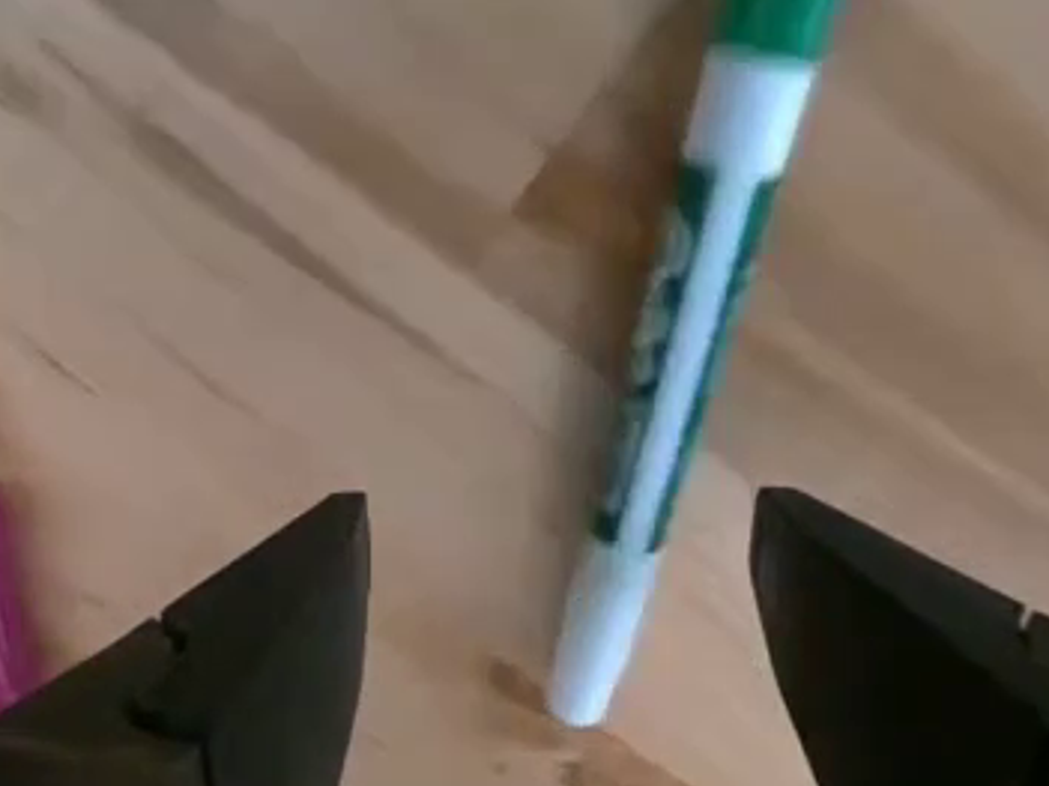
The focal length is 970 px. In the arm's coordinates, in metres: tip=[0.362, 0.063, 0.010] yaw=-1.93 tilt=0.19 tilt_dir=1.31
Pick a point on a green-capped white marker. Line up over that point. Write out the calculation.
Green-capped white marker: pixel (685, 336)
Spot straight below the gripper: (588, 454)
Offset right in the image ≈ 0.011 m
Offset up in the image ≈ 0.020 m
Image right, in the arm's axes = (cos(yaw), sin(yaw)) = (cos(-1.93), sin(-1.93)) = (-0.352, -0.936)
Image up, in the arm's axes = (-sin(yaw), cos(yaw)) = (0.936, -0.352)
Move = offset right × image right + offset up × image up = 0.011 × (-0.352, -0.936) + 0.020 × (0.936, -0.352) = (0.015, -0.017) m
Goal = tip + move = (0.362, 0.063) + (0.015, -0.017) = (0.377, 0.046) m
Distance to move = √(0.015² + (-0.017)²) = 0.023 m
Lined up before moving (within 0.02 m)? 0.023 ≥ 0.02, so no
